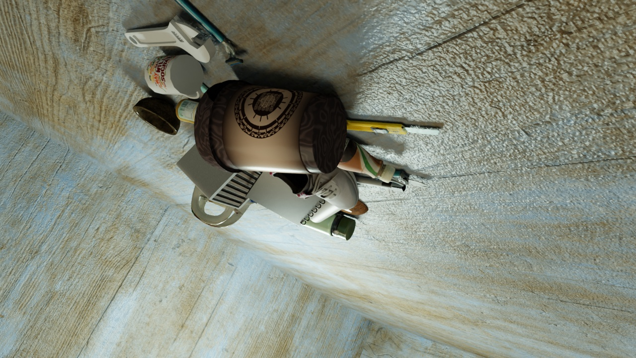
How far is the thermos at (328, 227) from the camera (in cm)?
136.4
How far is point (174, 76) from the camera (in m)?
0.864
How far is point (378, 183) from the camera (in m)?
0.992
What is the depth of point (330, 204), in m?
1.137
